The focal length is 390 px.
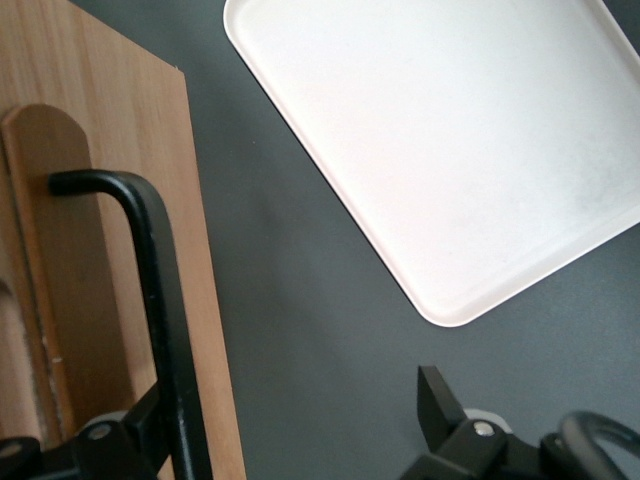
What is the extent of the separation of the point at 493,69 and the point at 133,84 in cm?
29.5

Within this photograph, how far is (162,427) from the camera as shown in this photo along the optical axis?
0.387ft

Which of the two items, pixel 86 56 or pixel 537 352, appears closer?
pixel 86 56

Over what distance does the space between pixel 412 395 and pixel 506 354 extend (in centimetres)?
10.2

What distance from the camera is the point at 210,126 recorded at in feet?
1.275

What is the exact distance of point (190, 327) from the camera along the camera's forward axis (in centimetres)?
20.1

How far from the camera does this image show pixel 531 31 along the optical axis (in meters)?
0.328

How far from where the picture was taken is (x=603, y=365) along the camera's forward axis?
0.361 metres

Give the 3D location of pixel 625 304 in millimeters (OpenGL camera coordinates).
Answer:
(276, -59, -350)

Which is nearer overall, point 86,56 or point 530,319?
point 86,56

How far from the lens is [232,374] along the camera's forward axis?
42.9cm

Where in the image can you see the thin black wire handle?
(166, 300)

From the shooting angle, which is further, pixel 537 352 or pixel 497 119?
pixel 537 352

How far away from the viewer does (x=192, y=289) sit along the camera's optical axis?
21.3 centimetres

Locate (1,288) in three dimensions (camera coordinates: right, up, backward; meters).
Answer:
(-0.092, -0.014, -0.109)

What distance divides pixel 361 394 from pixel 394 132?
0.269 meters

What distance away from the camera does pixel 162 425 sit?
11.8 cm

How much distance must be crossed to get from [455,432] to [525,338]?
321mm
